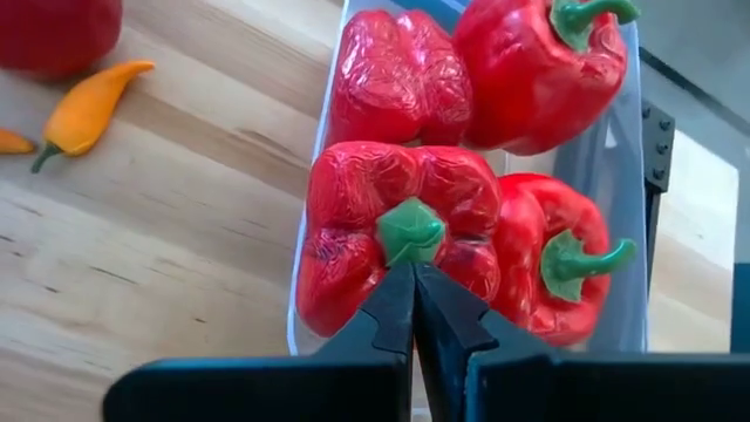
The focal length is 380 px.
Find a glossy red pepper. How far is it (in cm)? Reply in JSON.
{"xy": [404, 201], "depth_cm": 12.1}
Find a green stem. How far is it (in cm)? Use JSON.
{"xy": [50, 150], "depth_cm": 15.6}
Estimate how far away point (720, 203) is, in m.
0.31
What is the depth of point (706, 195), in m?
0.31
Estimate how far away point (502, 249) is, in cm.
13.2
